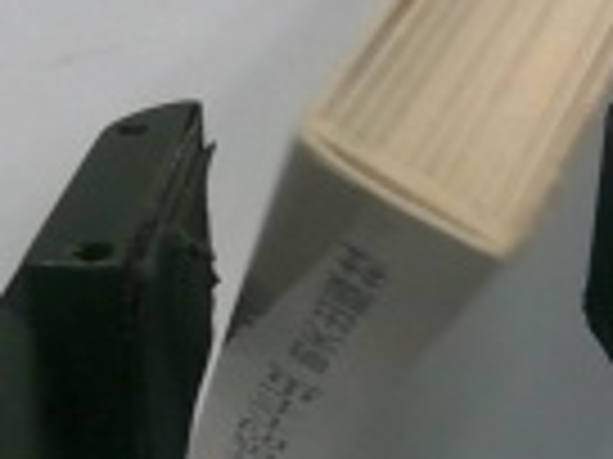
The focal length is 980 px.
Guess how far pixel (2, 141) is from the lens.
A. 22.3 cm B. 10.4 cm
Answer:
A
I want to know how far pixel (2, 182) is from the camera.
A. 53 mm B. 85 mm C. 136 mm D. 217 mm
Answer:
D
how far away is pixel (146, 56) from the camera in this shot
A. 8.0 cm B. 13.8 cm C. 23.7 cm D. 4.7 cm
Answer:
C
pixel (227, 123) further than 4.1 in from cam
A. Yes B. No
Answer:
A
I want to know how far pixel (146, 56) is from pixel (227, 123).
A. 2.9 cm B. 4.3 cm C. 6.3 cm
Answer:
A
